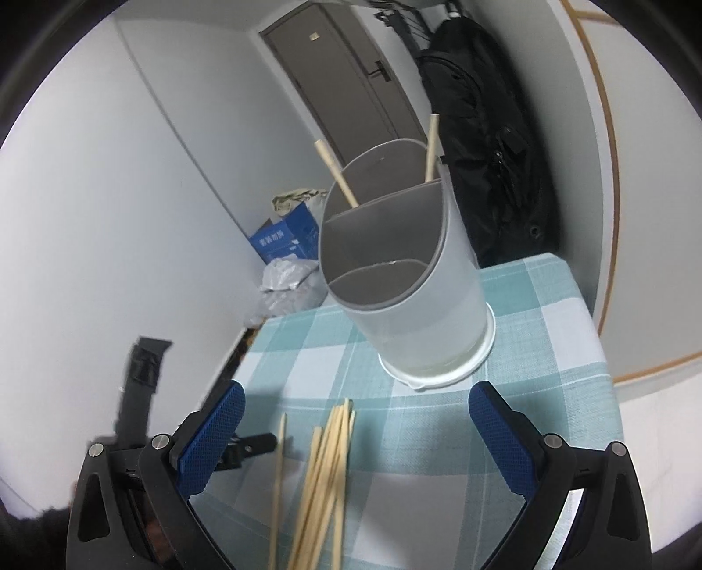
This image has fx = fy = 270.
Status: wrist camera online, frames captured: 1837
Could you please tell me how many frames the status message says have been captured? 1837 frames
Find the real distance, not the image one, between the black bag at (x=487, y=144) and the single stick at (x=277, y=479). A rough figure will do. 44cm.
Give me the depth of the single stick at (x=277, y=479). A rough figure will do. 21cm.
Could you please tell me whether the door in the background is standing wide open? No, it is closed.
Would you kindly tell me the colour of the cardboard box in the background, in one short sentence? The box is blue.
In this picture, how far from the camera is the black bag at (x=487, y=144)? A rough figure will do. 27cm.
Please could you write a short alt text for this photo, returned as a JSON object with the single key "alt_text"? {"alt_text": "A gripper above a checked tablecloth with several thin wooden sticks lying near a divided holder that has two more sticks in it."}
